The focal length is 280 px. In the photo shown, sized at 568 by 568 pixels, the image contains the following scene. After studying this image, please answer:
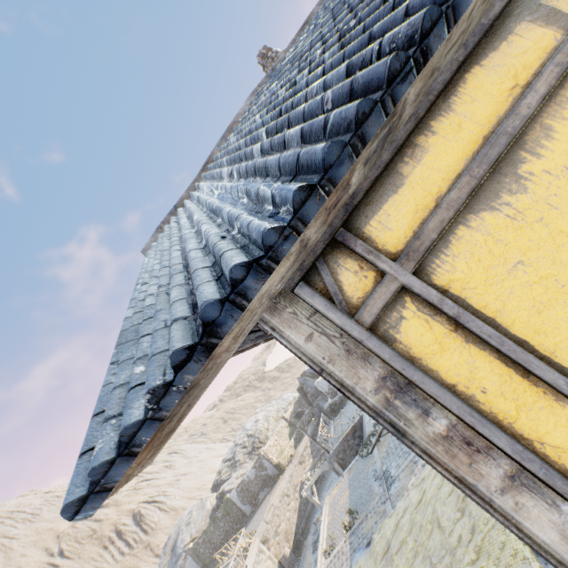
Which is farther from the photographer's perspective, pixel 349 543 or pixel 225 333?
pixel 349 543

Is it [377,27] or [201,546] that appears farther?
[201,546]

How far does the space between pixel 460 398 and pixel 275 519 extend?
1199 inches

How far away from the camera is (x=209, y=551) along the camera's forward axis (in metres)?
30.4

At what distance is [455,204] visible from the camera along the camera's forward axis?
150cm

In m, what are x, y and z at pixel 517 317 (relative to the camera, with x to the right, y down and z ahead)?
(1.17, 0.17, 1.42)

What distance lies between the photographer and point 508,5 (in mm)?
1562

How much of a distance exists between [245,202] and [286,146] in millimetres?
398

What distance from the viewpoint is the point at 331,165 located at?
41.1 inches

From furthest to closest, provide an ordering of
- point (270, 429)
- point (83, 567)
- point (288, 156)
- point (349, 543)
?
point (83, 567) > point (270, 429) > point (349, 543) > point (288, 156)

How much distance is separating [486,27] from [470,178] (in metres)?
0.84

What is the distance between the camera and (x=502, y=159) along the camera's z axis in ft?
4.92

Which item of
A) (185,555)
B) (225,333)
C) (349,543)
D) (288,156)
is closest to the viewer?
(225,333)

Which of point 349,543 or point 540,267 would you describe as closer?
point 540,267

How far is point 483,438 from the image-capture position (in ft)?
4.63

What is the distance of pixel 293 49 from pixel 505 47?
3.65 m

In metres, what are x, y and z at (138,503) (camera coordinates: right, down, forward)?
(-30.16, 45.66, 59.03)

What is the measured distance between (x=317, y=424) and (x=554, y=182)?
37.7 metres

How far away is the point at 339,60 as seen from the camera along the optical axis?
1648mm

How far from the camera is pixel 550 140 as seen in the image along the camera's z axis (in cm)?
146

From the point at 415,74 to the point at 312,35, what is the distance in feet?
9.63

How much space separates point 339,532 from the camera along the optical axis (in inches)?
476

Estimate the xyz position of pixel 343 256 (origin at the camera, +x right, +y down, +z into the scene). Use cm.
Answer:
(34, -15, 162)
